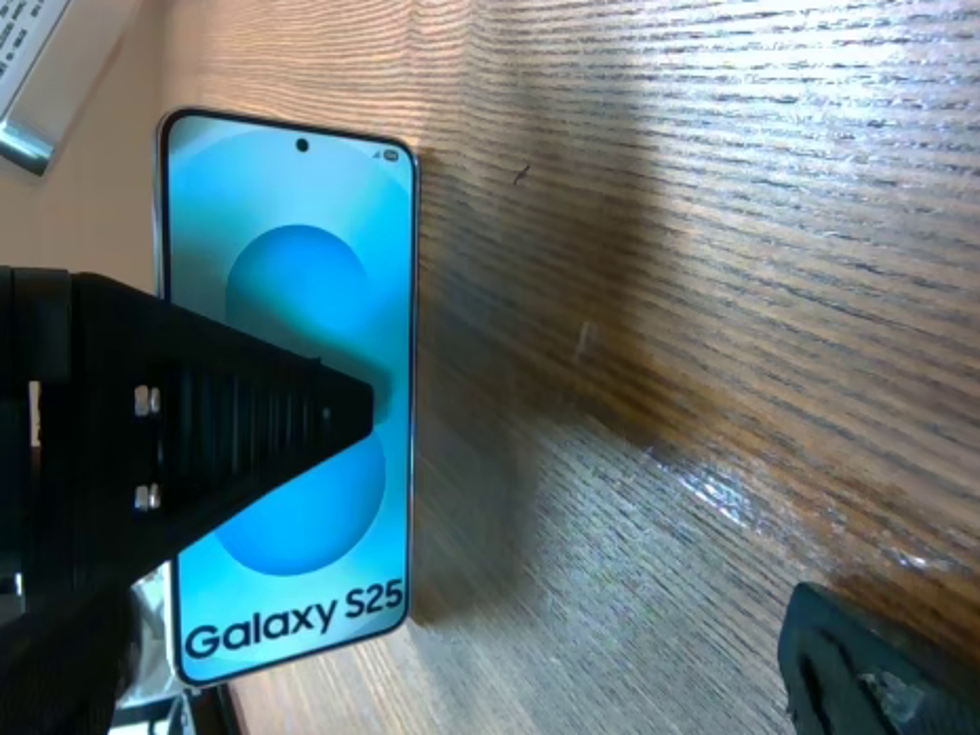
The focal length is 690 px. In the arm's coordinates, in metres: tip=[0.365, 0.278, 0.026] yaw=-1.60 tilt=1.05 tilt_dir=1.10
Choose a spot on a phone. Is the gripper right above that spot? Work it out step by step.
Phone: at (287, 196)
Where the gripper would land: (672, 559)
Gap right in the picture ≈ -0.084 m
Gap up in the picture ≈ 0.072 m
Picture right, in the arm's axes = (cos(yaw), sin(yaw)) = (cos(-1.60), sin(-1.60)) = (-0.029, -1.000)
Picture up, in the arm's axes = (-sin(yaw), cos(yaw)) = (1.000, -0.029)
Move = gap right · picture right + gap up · picture up = -0.084 · (-0.029, -1.000) + 0.072 · (1.000, -0.029) = (0.074, 0.082) m
Goal = tip + move = (0.365, 0.278) + (0.074, 0.082) = (0.439, 0.360) m
Distance to move = √(0.074² + 0.082²) = 0.110 m
Lined up (within 0.02 m)? 0.110 ≥ 0.02, so no
